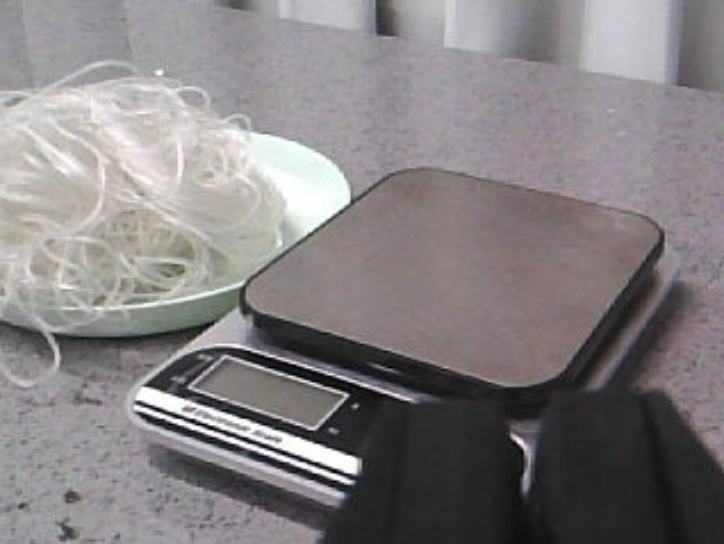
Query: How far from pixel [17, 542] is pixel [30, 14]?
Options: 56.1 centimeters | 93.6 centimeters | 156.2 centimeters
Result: 56.1 centimeters
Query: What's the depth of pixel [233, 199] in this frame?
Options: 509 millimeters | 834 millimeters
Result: 509 millimeters
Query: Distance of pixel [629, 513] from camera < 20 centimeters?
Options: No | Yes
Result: Yes
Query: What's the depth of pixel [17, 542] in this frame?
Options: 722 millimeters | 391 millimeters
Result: 391 millimeters
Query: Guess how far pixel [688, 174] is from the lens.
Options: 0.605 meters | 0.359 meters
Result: 0.605 meters
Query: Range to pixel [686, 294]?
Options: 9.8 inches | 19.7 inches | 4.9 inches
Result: 19.7 inches
